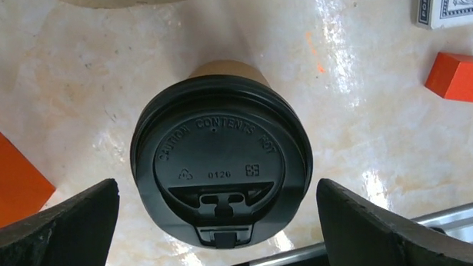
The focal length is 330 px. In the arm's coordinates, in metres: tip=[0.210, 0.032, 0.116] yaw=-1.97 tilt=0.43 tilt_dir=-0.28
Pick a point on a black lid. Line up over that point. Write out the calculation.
Black lid: pixel (222, 151)
Where the gripper would land: (218, 178)
Gap right in the picture ~ 0.002 m
Gap up in the picture ~ 0.015 m
Picture right, in the arm's axes = (cos(yaw), sin(yaw)) = (cos(-1.97), sin(-1.97)) = (-0.389, -0.921)
Picture up, in the arm's axes = (-sin(yaw), cos(yaw)) = (0.921, -0.389)
Move = gap right * picture right + gap up * picture up = 0.002 * (-0.389, -0.921) + 0.015 * (0.921, -0.389) = (0.013, -0.008) m
Goal = tip + move = (0.210, 0.032) + (0.013, -0.008) = (0.223, 0.024) m
Length of the move = sqrt(0.013**2 + (-0.008)**2) = 0.015 m
Lined up before the move (within 0.02 m)? 0.015 < 0.02, so yes
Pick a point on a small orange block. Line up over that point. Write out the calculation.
Small orange block: pixel (462, 74)
Where the gripper would land: (218, 178)
Gap right in the picture ~ 0.146 m
Gap up in the picture ~ 0.032 m
Picture right, in the arm's axes = (cos(yaw), sin(yaw)) = (cos(-1.97), sin(-1.97)) = (-0.389, -0.921)
Picture up, in the arm's axes = (-sin(yaw), cos(yaw)) = (0.921, -0.389)
Move = gap right * picture right + gap up * picture up = 0.146 * (-0.389, -0.921) + 0.032 * (0.921, -0.389) = (-0.027, -0.147) m
Goal = tip + move = (0.210, 0.032) + (-0.027, -0.147) = (0.183, -0.115) m
Length of the move = sqrt((-0.027)**2 + (-0.147)**2) = 0.149 m
Lined up before the move (within 0.02 m)? 0.149 >= 0.02, so no
